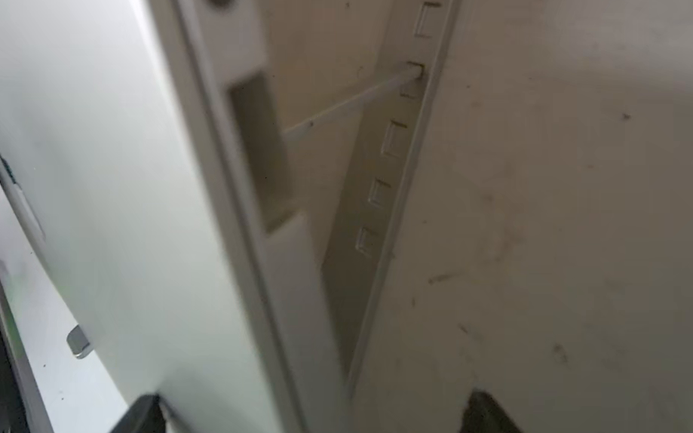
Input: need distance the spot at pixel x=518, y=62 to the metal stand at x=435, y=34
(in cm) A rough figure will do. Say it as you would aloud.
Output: three centimetres
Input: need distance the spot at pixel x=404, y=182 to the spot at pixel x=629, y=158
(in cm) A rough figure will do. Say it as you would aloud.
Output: six centimetres
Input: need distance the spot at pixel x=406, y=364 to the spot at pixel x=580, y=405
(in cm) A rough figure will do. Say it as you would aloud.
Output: five centimetres
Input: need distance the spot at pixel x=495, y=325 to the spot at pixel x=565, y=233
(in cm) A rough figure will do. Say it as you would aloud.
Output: three centimetres
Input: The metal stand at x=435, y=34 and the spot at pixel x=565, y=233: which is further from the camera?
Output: the metal stand at x=435, y=34
